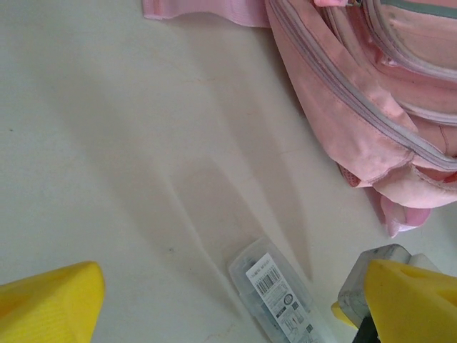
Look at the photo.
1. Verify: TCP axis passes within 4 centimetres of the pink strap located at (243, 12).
No
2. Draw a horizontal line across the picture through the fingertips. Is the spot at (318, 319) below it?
Yes
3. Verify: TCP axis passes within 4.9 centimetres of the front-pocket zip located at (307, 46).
No
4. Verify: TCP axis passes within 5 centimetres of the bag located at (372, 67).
No
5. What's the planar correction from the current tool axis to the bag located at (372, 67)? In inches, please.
5 inches right, 2 inches up
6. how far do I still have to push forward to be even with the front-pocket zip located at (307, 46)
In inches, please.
7 inches
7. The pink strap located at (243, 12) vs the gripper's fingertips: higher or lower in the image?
Higher
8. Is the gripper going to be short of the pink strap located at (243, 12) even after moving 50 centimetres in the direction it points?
No
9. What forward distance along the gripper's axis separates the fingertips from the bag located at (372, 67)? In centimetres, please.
18 centimetres
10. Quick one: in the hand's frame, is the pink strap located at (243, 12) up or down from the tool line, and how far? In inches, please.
4 inches up
